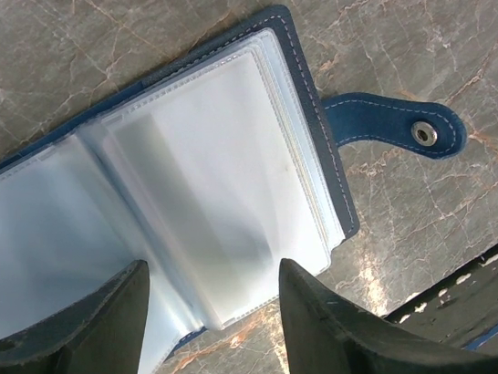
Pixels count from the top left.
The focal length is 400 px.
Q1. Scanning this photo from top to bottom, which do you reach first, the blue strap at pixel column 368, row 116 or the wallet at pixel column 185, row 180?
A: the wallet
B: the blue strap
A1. B

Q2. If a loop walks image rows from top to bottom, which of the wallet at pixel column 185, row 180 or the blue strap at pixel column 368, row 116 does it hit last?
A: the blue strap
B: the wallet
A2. B

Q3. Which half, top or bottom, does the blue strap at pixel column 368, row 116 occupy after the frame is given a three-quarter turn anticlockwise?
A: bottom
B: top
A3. A

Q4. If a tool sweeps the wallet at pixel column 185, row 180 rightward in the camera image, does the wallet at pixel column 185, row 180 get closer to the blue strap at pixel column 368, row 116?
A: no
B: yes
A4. B

